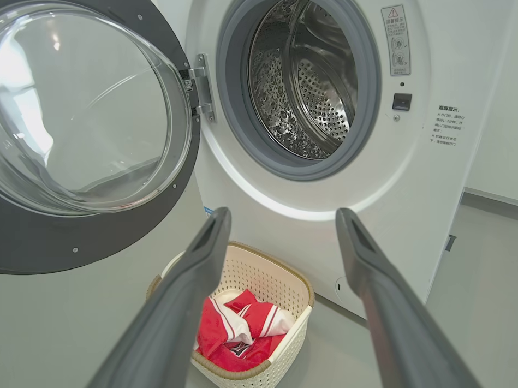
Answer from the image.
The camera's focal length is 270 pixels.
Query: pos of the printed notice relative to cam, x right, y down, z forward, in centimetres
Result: (20.2, -10.5, 30.5)
